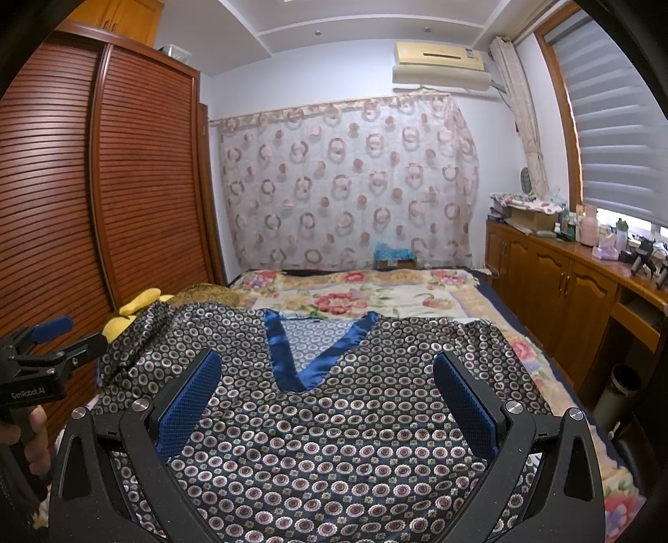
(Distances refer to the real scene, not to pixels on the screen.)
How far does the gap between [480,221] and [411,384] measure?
7.159 ft

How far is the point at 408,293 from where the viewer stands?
49.42 inches

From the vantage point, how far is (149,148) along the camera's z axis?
34.00 inches

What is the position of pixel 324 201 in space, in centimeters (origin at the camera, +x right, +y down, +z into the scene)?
(-2.5, -65.0, 214.7)

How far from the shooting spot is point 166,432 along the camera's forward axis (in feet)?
0.198

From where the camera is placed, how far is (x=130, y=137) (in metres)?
0.730

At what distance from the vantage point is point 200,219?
1.322 m

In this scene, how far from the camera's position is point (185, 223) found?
3.939 feet

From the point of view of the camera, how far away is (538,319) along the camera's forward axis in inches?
47.81

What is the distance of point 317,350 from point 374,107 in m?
2.133

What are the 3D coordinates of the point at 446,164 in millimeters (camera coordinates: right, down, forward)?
(1002, -944, 1855)

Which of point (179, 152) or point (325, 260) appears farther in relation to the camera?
point (325, 260)

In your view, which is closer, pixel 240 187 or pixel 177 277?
pixel 177 277

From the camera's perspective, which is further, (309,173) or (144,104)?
(309,173)

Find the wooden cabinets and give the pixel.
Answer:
(555,301)

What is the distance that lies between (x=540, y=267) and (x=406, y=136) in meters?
1.458

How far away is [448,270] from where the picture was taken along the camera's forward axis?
1487mm

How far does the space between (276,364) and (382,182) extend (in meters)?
1.971
